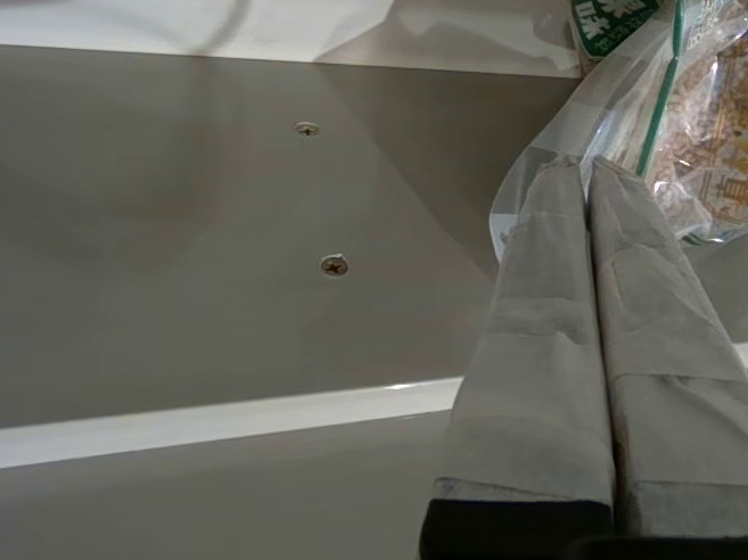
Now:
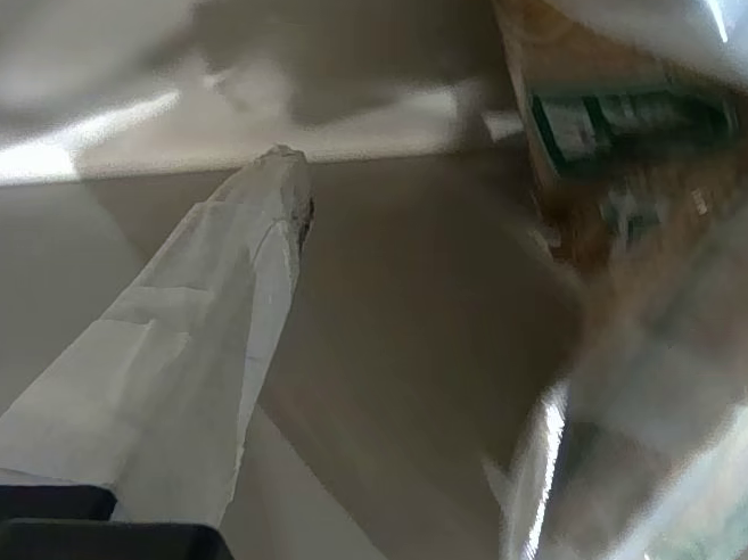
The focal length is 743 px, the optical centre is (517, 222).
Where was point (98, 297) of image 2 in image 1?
[373, 114]
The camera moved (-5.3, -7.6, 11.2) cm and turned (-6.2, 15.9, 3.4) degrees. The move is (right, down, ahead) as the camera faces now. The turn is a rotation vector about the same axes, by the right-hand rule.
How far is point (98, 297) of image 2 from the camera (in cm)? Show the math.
In image 1: (373, 114)
Lens distortion: small
Corrected for the turn = (373, 114) rotated by (6.2, -15.9, -3.4) degrees = (124, 31)
Parallax in y = 31 - 297 = -266 px
Pixels from centre = 31 - 222 = -191 px
Depth = (focal length * move down - pixels from centre * move ahead) / parallax = (743 * (-7.6) - (-191) * 11.2) / (-266) = (-5646.8 - (-2139.2)) / (-266) = -3507.6 / (-266) = 13.2 cm
